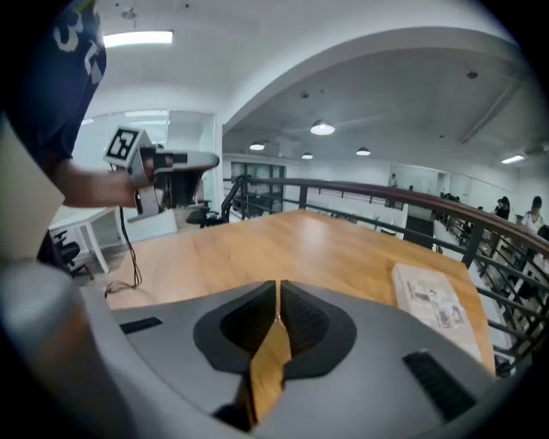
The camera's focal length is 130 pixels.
Of pixel (394,165) and pixel (253,238), the lower depth value goes to pixel (253,238).
In camera coordinates, pixel (376,160) has a depth of one hundred eighty-three inches.
The estimated depth of pixel (280,221) from the camera is twenty-seven inches.
Comparing pixel (189,195) and pixel (250,126), the smaller distance from the camera belongs to pixel (189,195).
The Euclidean distance from pixel (193,190) to pixel (394,165) measures two hundred sixty-five inches.
The estimated depth of pixel (193,190) from the camera is nine inches.
The vector from pixel (280,221) to pixel (376,160) has a length of two hundred fifty-two inches.
